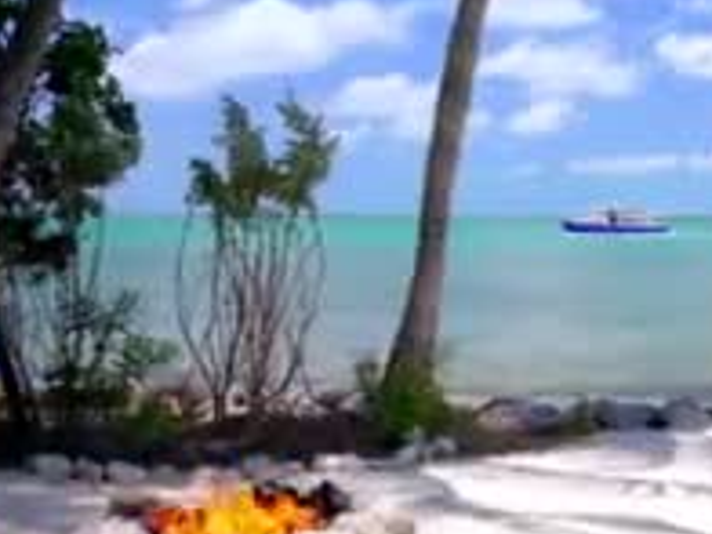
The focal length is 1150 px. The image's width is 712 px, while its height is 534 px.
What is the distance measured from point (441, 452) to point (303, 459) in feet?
2.34

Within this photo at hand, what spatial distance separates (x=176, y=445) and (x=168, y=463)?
0.25m

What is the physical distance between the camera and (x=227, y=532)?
3949 mm

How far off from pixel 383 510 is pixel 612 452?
7.96 feet

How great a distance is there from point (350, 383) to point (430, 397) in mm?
3384

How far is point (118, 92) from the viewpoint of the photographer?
24.5 feet

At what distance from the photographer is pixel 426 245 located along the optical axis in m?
7.69

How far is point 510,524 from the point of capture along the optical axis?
4489 millimetres

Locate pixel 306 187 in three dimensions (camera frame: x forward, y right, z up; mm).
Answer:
(7284, -263, 498)

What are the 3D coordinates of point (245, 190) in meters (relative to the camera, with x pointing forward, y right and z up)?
(7.30, -0.62, 0.48)

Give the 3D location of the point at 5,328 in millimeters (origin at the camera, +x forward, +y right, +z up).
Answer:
(7367, -1913, -317)

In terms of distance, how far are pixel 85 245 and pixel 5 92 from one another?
1.47 meters

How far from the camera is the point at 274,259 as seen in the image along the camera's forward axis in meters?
7.32

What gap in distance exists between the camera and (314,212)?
289 inches

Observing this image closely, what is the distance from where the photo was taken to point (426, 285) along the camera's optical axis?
25.1ft

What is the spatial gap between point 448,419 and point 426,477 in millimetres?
1383

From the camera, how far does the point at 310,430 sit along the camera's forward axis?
687 centimetres

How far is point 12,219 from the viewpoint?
7.44 metres
